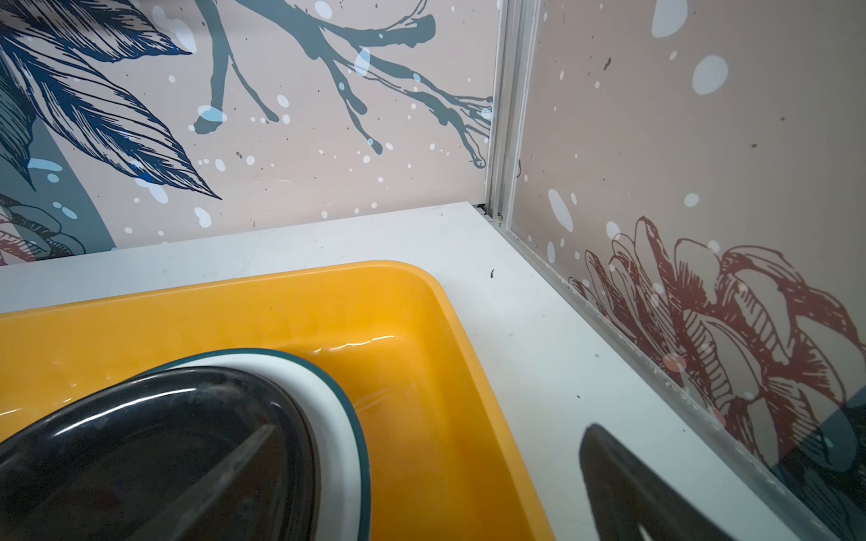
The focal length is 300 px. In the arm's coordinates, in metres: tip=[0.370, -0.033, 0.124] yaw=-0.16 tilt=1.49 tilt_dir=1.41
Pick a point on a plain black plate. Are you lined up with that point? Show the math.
Plain black plate: at (140, 445)
Going straight down, the gripper lands: below the image
Offset right in the image ~ -0.150 m
Offset up in the image ~ 0.033 m
Image right, in the arm's axes = (cos(yaw), sin(yaw)) = (cos(-0.16), sin(-0.16)) = (0.987, -0.159)
Image up, in the arm's axes = (-sin(yaw), cos(yaw)) = (0.159, 0.987)
Move = offset right * image right + offset up * image up = -0.150 * (0.987, -0.159) + 0.033 * (0.159, 0.987) = (-0.143, 0.056) m
New position = tip + move = (0.370, -0.033) + (-0.143, 0.056) = (0.227, 0.023) m
Distance to move = sqrt((-0.143)**2 + 0.056**2) = 0.154 m
Lined up (within 0.02 m)? 0.154 >= 0.02, so no
